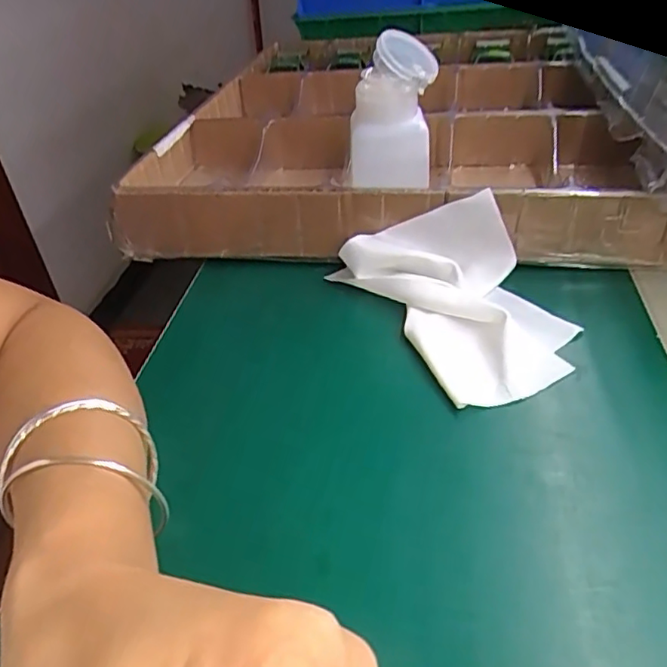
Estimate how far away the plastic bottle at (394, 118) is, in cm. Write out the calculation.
Edge pixels: (400, 30), (386, 188)
Physical span: about 10.8 cm
Apparent span = sqrt((400 - 386)^2 + (188 - 30)^2) = 159 px
Focal length: about 600 px
Depth = focal length * physical span / apparent span = 600 * 10.8 / 159 = 40.8 cm
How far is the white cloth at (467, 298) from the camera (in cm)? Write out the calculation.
Edge pixels: (400, 222), (517, 401)
Physical span: about 12.7 cm
Apparent span = sqrt((517 - 400)^2 + (401 - 222)^2) = 214 px
Depth = focal length * physical span / apparent span = 600 * 12.7 / 214 = 35.6 cm
